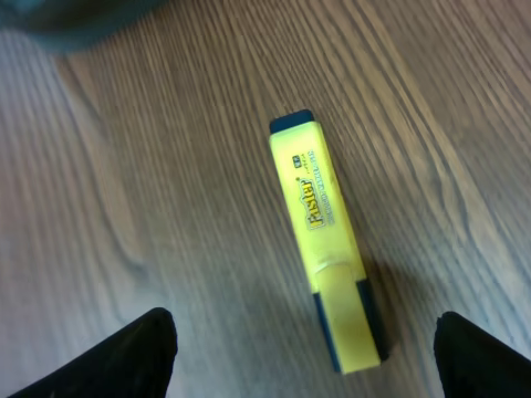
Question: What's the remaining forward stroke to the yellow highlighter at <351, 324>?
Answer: About 3.8 cm

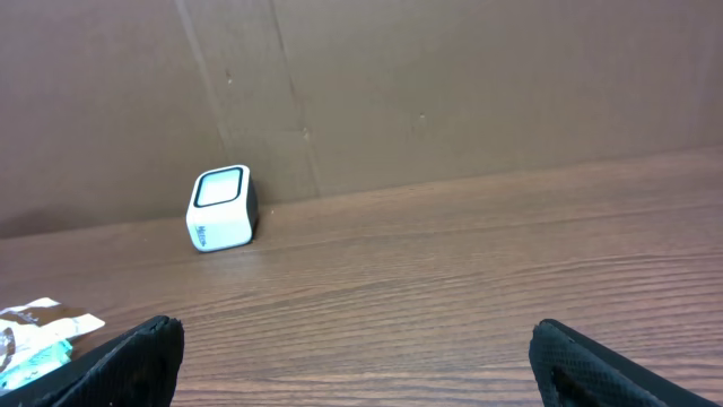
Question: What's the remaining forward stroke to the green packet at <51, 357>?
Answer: About 17.3 cm

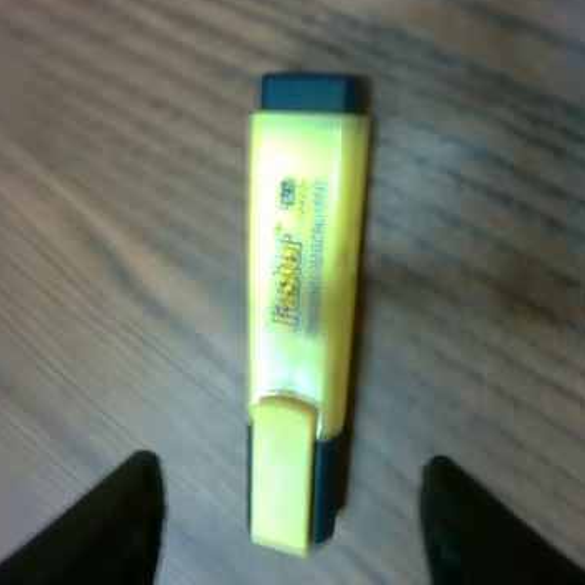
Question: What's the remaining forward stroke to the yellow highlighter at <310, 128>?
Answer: About 4.2 cm

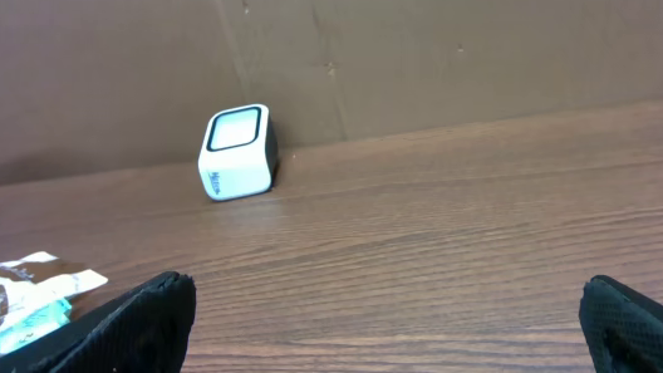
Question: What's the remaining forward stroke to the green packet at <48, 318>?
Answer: About 17.3 cm

